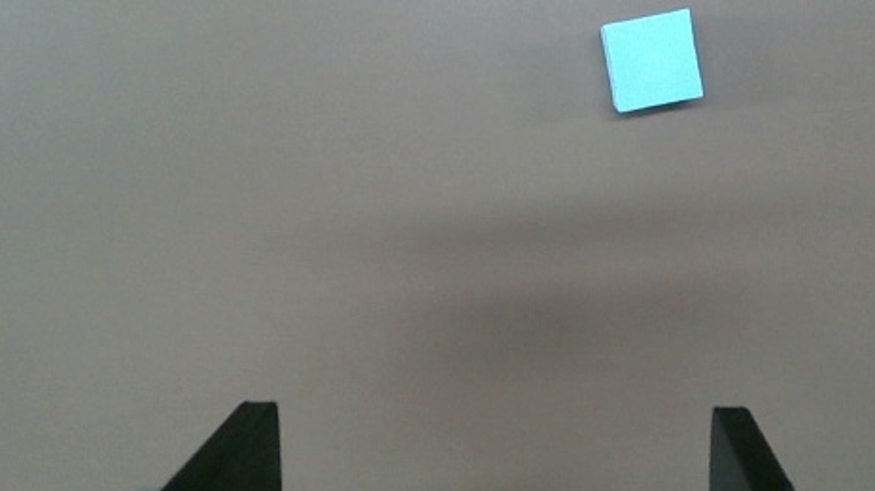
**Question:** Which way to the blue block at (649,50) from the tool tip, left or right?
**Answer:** right

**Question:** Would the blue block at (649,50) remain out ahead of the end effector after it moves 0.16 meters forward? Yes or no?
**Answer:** Yes.

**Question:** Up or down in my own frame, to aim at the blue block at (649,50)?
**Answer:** up

